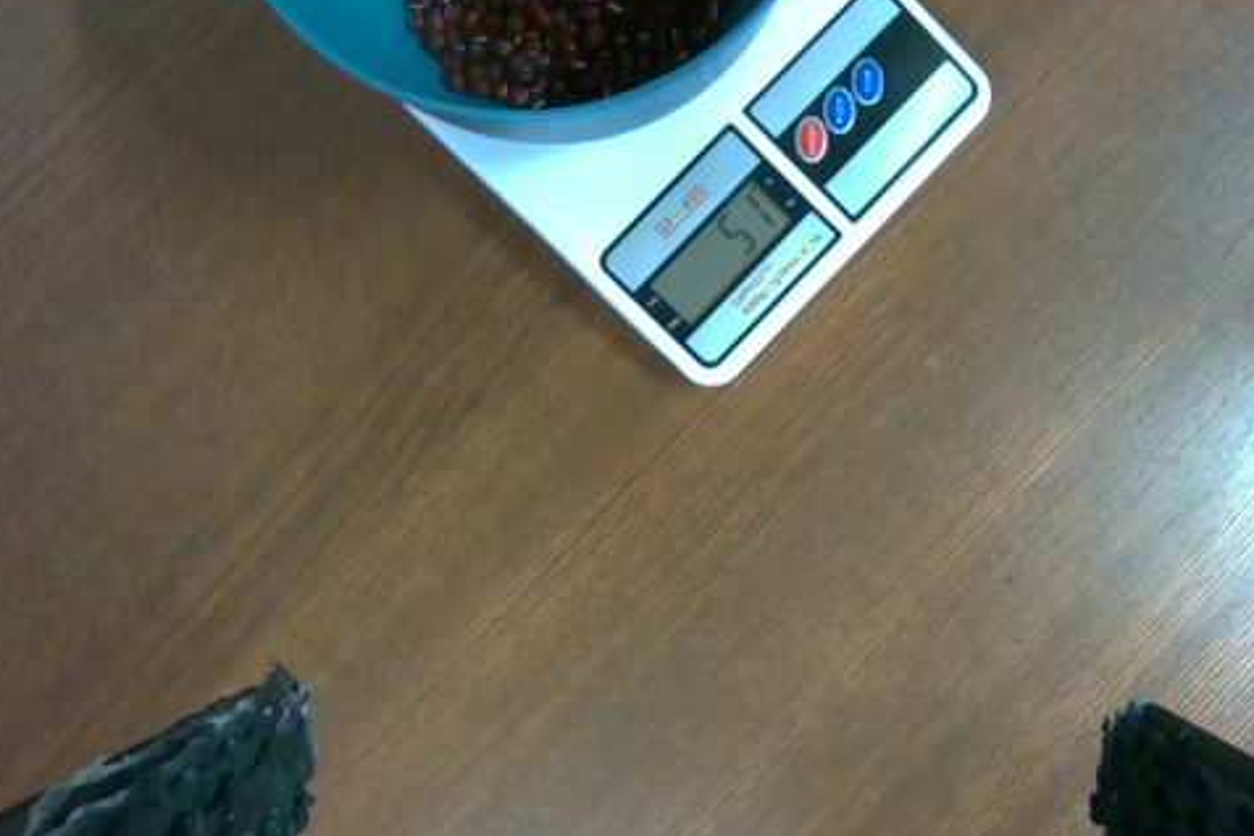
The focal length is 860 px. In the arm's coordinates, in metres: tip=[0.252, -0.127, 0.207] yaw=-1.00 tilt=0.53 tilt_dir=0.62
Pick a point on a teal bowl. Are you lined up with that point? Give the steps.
Teal bowl: at (335, 3)
Where the gripper would land: (731, 576)
Gap right in the picture ~ -0.118 m
Gap up in the picture ~ 0.172 m
Picture right, in the arm's axes = (cos(yaw), sin(yaw)) = (cos(-1.00), sin(-1.00)) = (0.540, -0.841)
Picture up, in the arm's axes = (-sin(yaw), cos(yaw)) = (0.841, 0.540)
Move = gap right * picture right + gap up * picture up = -0.118 * (0.540, -0.841) + 0.172 * (0.841, 0.540) = (0.081, 0.192) m
Target = tip + move = (0.252, -0.127) + (0.081, 0.192) = (0.333, 0.065) m
Length of the move = sqrt(0.081**2 + 0.192**2) = 0.208 m
Lined up (within 0.02 m)? 0.208 >= 0.02, so no
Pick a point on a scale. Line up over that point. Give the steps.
Scale: at (708, 214)
Where the gripper would land: (731, 576)
Gap right in the picture ~ -0.010 m
Gap up in the picture ~ 0.127 m
Picture right, in the arm's axes = (cos(yaw), sin(yaw)) = (cos(-1.00), sin(-1.00)) = (0.540, -0.841)
Picture up, in the arm's axes = (-sin(yaw), cos(yaw)) = (0.841, 0.540)
Move = gap right * picture right + gap up * picture up = -0.010 * (0.540, -0.841) + 0.127 * (0.841, 0.540) = (0.101, 0.077) m
Target = tip + move = (0.252, -0.127) + (0.101, 0.077) = (0.353, -0.050) m
Length of the move = sqrt(0.101**2 + 0.077**2) = 0.127 m
Already lined up (within 0.02 m)? 0.127 >= 0.02, so no
